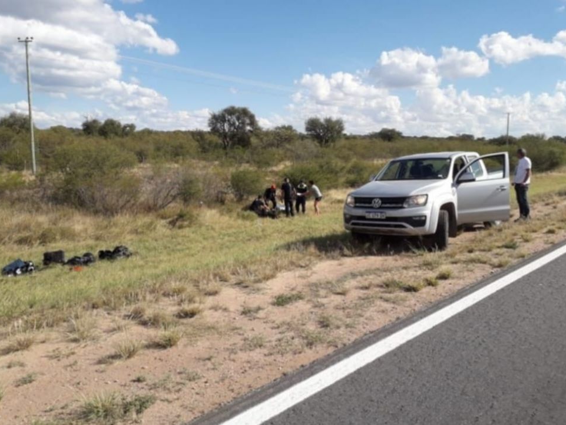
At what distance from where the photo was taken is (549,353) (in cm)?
410

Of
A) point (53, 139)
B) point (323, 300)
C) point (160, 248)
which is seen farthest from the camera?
point (53, 139)

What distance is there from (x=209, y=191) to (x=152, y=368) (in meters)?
21.9

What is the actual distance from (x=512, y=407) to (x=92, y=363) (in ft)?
10.1

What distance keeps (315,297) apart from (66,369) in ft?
9.15

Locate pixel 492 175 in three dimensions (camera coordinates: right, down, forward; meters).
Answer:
(4.24, -0.75, 10.39)

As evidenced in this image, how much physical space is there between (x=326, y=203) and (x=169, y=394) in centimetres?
2358

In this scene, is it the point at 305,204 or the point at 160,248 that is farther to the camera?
the point at 305,204

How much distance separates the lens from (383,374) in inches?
147

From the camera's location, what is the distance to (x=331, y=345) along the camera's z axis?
4.34 meters

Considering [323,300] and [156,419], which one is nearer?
[156,419]

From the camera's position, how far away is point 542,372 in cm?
374

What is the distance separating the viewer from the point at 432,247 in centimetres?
888

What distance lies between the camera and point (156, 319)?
198 inches

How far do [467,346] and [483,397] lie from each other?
2.93 ft

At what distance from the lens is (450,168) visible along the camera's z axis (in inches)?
379

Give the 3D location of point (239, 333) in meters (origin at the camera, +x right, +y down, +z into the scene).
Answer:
(-0.40, 1.11, 4.72)

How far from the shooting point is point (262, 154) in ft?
113

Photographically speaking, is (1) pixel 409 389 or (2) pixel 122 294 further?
(2) pixel 122 294

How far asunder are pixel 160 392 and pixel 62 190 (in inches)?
776

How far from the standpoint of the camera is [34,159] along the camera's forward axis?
3023 centimetres

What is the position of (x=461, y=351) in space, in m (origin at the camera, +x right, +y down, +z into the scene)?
(1.44, 1.12, 4.14)

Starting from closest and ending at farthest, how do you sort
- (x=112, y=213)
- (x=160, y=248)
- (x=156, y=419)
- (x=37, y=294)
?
(x=156, y=419)
(x=37, y=294)
(x=160, y=248)
(x=112, y=213)
